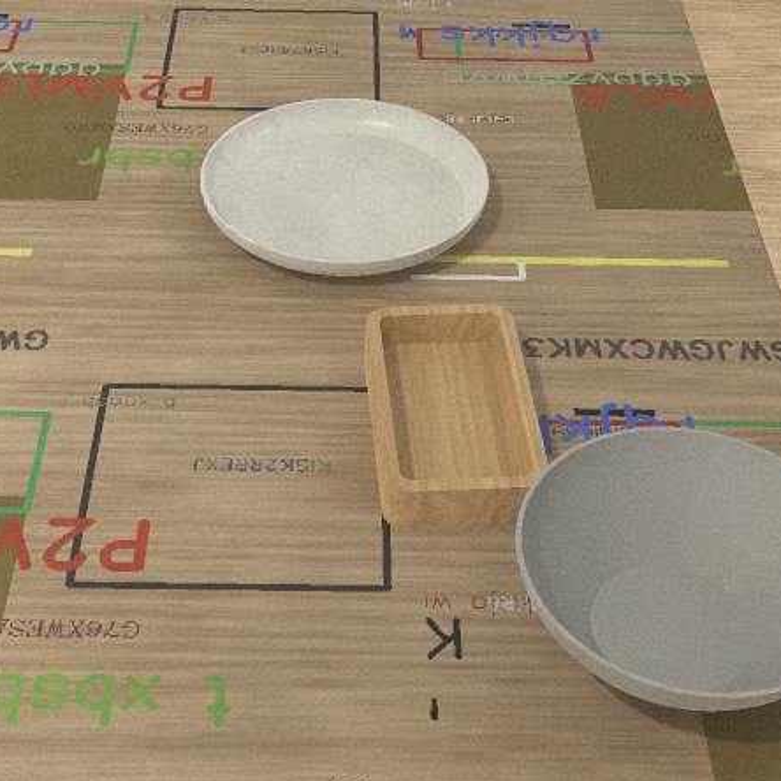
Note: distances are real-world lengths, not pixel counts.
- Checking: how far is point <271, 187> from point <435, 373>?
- 165 millimetres
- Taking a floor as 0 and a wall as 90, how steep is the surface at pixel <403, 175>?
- 0 degrees
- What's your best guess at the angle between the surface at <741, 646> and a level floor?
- 1 degree
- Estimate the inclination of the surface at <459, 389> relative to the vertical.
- 90 degrees
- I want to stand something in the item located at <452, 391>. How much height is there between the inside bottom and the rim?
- 17 millimetres
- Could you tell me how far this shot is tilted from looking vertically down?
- 47 degrees
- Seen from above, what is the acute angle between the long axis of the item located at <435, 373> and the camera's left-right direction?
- 85 degrees
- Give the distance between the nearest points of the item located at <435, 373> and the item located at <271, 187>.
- 38 millimetres
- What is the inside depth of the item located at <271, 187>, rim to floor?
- 15 millimetres
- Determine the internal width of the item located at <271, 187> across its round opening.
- 143 millimetres
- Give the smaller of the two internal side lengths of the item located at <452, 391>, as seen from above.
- 54 millimetres
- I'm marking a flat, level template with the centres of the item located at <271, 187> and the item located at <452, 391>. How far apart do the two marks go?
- 171 millimetres
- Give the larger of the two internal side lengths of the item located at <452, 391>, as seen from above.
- 102 millimetres
